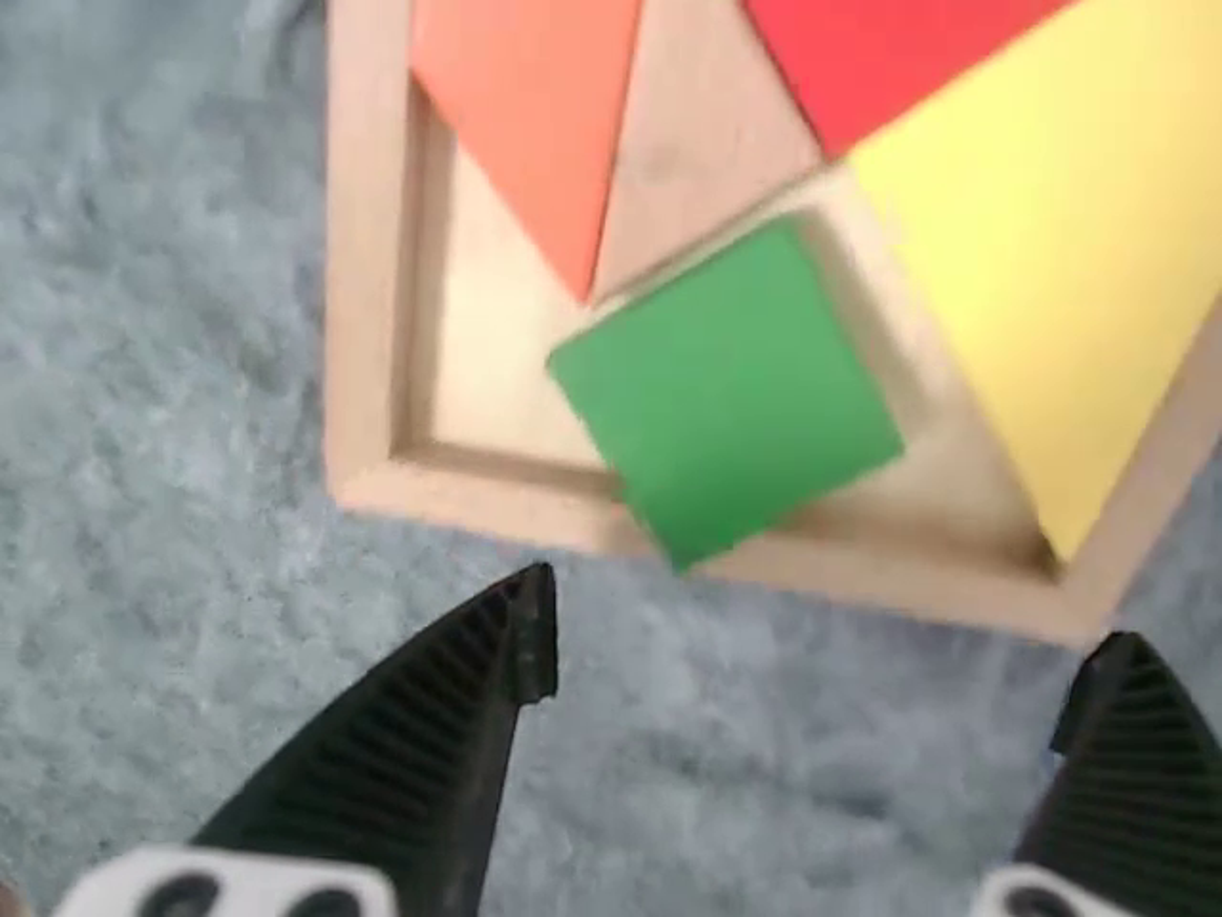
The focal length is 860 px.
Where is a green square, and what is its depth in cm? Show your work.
Location: (728, 392)
Edges: (608, 461), (848, 331)
Size in the image = sqrt((848 - 608)^2 + (461 - 331)^2) = 273 px
Real size: about 3.8 cm
Depth = focal length * real size / size in the image = 860 * 3.8 / 273 = 12.0 cm
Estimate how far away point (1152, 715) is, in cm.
9.6
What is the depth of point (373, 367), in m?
0.130
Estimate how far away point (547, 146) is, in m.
0.108
